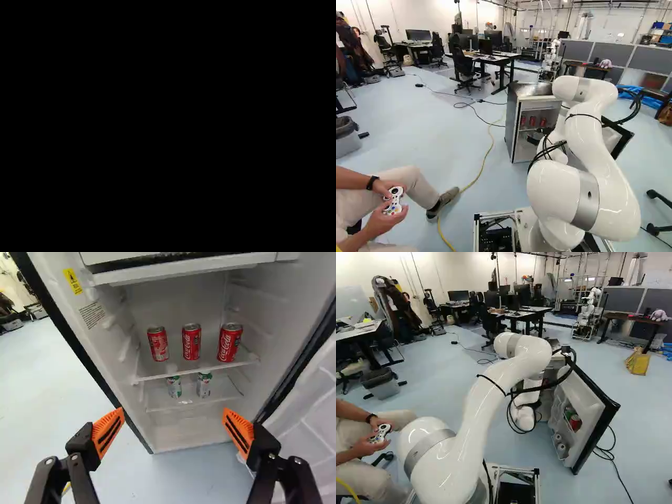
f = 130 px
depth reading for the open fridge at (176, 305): 19.5 inches
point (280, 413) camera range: 10.8 inches
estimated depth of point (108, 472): 21.0 inches
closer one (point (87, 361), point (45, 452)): point (87, 361)
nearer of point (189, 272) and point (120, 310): point (189, 272)
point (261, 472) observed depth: 3.6 inches
